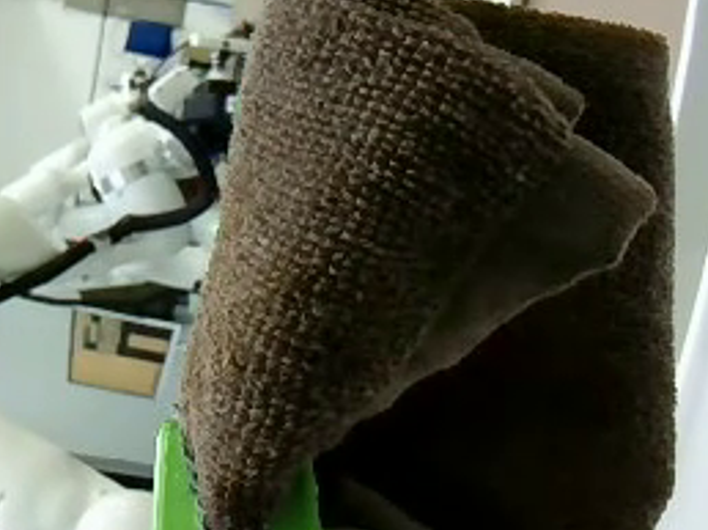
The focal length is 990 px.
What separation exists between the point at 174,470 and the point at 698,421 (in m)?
0.334

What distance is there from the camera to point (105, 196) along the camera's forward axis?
1.200m

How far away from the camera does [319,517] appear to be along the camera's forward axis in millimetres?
110

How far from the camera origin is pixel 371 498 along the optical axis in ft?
0.388

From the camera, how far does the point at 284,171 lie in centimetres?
11.0

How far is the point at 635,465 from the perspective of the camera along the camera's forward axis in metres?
0.140

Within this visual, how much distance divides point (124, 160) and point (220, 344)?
3.682 ft

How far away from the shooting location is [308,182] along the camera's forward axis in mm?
108

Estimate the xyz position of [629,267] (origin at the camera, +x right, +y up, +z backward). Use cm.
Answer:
(3.8, -0.1, -13.7)

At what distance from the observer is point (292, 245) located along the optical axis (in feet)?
0.352

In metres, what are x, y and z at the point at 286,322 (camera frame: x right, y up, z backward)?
(-0.007, -0.006, -0.107)

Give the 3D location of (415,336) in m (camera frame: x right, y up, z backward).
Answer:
(0.007, -0.008, -0.110)

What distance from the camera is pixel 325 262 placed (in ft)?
0.349

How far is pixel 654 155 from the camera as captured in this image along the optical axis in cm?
13.7
